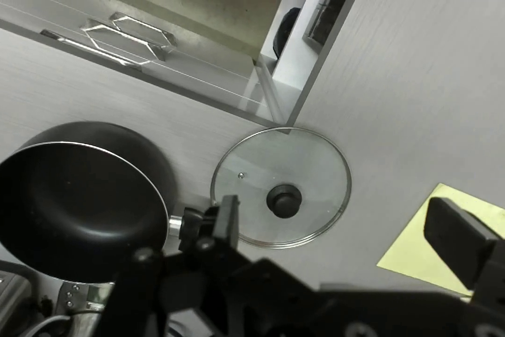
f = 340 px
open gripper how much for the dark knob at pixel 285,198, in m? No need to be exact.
Approximately 0.06 meters
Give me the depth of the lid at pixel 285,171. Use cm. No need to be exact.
Approximately 59 centimeters
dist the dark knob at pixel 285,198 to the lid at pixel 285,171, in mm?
Approximately 50 millimeters
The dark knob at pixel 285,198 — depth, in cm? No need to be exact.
Approximately 57 centimeters
